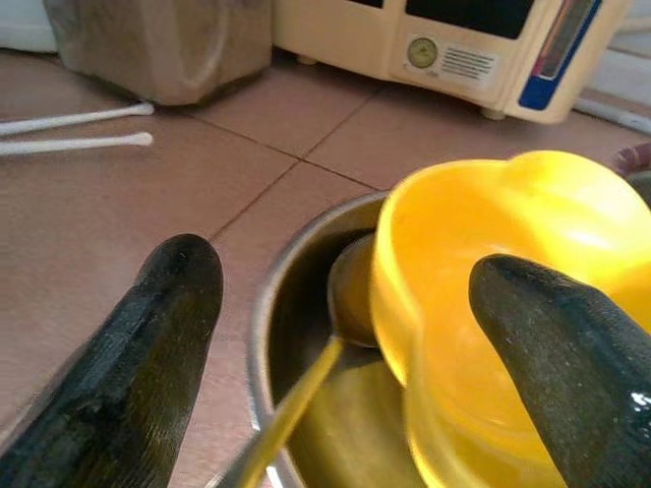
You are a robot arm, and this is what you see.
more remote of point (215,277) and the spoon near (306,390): the spoon near (306,390)
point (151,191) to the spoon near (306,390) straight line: 14.3cm
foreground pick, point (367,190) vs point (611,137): point (367,190)
